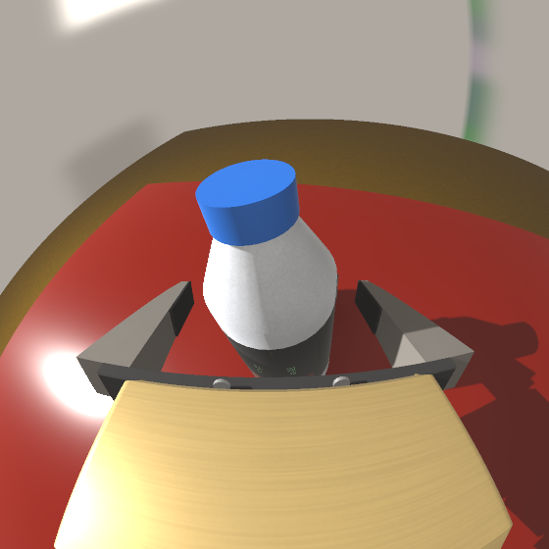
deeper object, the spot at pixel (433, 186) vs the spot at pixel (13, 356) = spot at pixel (433, 186)
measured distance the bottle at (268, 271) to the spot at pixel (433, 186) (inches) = 98.1
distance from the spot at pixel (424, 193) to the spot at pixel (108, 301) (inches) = 90.9
